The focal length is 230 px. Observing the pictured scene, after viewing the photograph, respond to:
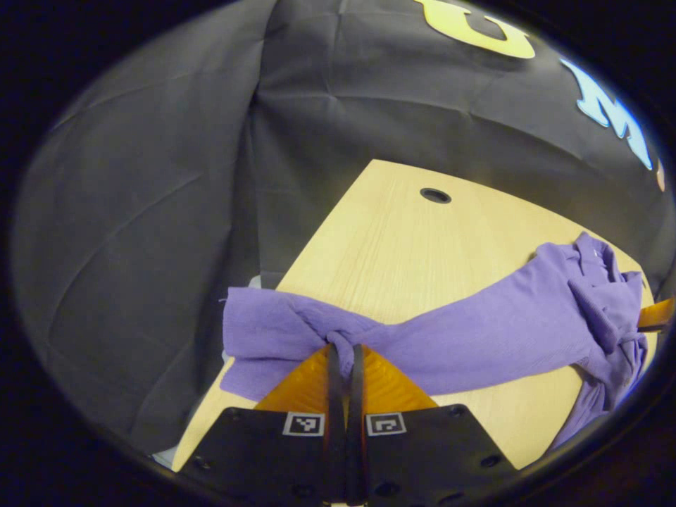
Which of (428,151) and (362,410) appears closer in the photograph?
(362,410)

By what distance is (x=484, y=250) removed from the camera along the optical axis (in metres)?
0.267

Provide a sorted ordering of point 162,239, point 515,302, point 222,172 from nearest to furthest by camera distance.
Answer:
point 515,302
point 162,239
point 222,172

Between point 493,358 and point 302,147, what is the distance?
2.288 feet

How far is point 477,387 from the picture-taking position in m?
0.129

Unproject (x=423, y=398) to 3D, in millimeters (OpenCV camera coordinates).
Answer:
(39, 76, 78)

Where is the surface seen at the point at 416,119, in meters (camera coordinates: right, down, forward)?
(0.185, -0.371, 0.431)

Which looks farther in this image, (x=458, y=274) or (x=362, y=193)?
(x=362, y=193)

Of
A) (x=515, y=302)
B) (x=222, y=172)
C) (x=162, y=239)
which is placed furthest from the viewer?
(x=222, y=172)

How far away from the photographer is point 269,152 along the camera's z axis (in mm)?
652

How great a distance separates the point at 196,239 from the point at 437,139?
28.58 inches

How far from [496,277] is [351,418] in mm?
250

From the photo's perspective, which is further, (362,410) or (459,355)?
(459,355)

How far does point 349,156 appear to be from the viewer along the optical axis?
1.863ft

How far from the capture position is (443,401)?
4.93 inches

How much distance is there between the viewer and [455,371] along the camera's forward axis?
14.3cm

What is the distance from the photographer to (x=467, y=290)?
21.3cm

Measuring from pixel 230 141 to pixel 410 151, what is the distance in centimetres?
51.6

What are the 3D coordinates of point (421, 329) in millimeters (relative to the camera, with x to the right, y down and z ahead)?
(71, 74, 173)

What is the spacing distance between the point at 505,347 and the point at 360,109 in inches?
24.34

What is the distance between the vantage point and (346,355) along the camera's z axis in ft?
0.420

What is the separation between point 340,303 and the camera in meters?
0.202

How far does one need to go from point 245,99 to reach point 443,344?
2.629 ft
